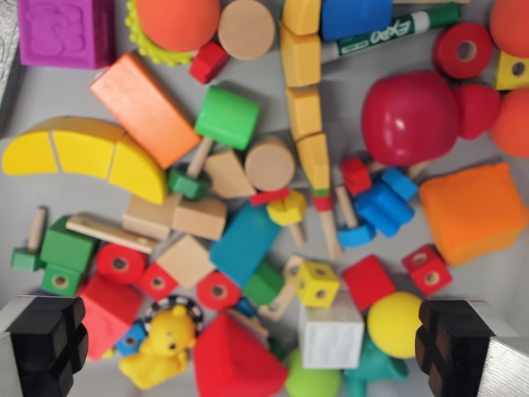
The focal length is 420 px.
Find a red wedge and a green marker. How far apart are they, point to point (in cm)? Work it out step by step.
Red wedge: pixel (231, 360), depth ≈ 39.5 cm
Green marker: pixel (397, 31), depth ≈ 34.9 cm
Difference in the image plane ≈ 32.2 cm
Depth difference = 39.5 - 34.9 = 4.6 cm
Distance = √(difference in the image plane² + depth difference²) = √(32.2² + 4.6²) = 32.5 cm
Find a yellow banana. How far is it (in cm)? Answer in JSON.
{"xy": [83, 153], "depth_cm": 35.5}
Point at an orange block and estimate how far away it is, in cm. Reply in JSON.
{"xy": [145, 107], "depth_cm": 35.4}
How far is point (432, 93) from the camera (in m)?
0.32
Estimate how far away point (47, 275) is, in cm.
39.6
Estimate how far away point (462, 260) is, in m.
0.43
